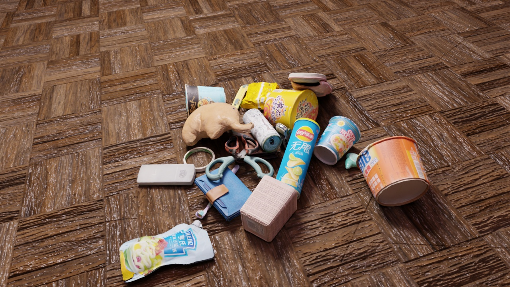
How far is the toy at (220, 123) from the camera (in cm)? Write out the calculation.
Opposite edges: (183, 141), (252, 123)
Real size across the line of sight ≈ 19.8 cm
Size in pixels = √((252 − 183)² + (141 − 123)²) = 71 px
Focal length ≈ 370 px
Distance from the camera = focal length × real size ÷ size in pixels = 370 × 19.8 ÷ 71 = 103.2 cm
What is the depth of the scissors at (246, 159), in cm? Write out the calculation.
Opposite edges: (205, 170), (272, 166)
Real size across the line of sight ≈ 17.0 cm
Size in pixels = √((272 − 205)² + (170 − 166)²) = 67 px
Distance from the camera = focal length × real size ÷ size in pixels = 370 × 17.0 ÷ 67 = 93.9 cm
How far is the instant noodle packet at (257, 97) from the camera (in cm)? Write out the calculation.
Opposite edges: (240, 106), (278, 85)
Real size across the line of sight ≈ 14.0 cm
Size in pixels = √((278 − 240)² + (106 − 85)²) = 43 px
Distance from the camera = focal length × real size ÷ size in pixels = 370 × 14.0 ÷ 43 = 120.5 cm
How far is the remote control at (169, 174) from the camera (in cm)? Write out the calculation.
Opposite edges: (138, 174), (195, 174)
Real size across the line of sight ≈ 15.0 cm
Size in pixels = 195 − 138 = 57 px
Distance from the camera = focal length × real size ÷ size in pixels = 370 × 15.0 ÷ 57 = 97.4 cm
